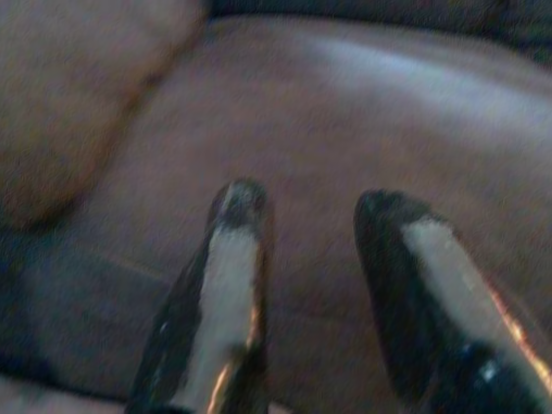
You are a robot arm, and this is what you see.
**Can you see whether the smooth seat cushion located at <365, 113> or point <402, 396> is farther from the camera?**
the smooth seat cushion located at <365, 113>

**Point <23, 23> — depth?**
26.0 centimetres

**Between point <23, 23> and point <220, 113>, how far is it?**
15.3 centimetres

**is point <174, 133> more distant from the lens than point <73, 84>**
yes

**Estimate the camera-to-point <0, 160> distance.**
22.8 centimetres

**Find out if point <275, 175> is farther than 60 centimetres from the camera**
no

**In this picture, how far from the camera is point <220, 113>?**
35.9 centimetres

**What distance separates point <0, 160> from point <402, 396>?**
23.5 centimetres

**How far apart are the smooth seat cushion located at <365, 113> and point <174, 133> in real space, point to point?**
15.9 centimetres

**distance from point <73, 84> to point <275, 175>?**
14.9 centimetres

